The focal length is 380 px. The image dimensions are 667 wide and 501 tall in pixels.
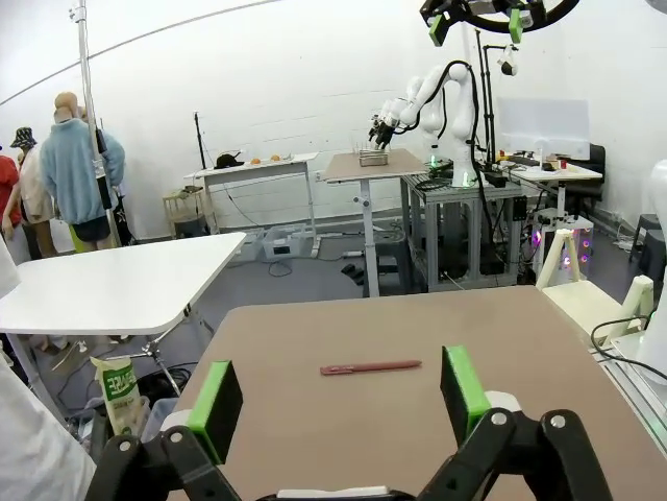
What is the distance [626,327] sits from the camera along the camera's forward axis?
27.95 inches

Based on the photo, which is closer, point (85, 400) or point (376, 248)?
point (85, 400)

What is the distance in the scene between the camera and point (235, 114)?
3.743 metres

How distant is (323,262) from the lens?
134.19 inches

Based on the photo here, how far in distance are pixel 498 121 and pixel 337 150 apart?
6.562 ft

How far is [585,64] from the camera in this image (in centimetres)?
302.5

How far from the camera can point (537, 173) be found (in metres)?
2.050

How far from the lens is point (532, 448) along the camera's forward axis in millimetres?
86

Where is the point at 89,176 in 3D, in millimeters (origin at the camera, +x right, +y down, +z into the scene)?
(-1569, -529, 2020)

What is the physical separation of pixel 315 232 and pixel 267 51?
77.76 inches

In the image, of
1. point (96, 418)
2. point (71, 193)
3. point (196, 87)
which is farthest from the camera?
point (196, 87)

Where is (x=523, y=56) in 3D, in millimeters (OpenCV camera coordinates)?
(2105, -2264, 3437)

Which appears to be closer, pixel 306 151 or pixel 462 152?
pixel 462 152

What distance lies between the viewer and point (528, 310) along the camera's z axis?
0.595 meters

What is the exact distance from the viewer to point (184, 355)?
217.4cm

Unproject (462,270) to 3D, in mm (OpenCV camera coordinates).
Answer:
(849, 73, 2435)

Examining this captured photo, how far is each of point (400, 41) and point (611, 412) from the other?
12.986 feet

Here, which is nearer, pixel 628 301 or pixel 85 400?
pixel 628 301

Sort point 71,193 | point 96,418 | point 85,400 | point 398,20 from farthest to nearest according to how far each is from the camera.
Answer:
point 398,20
point 71,193
point 85,400
point 96,418

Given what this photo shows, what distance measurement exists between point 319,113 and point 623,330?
3590 millimetres

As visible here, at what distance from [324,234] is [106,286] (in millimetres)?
3236

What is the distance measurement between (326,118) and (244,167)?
1.174 m

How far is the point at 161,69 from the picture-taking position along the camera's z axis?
3.518 metres
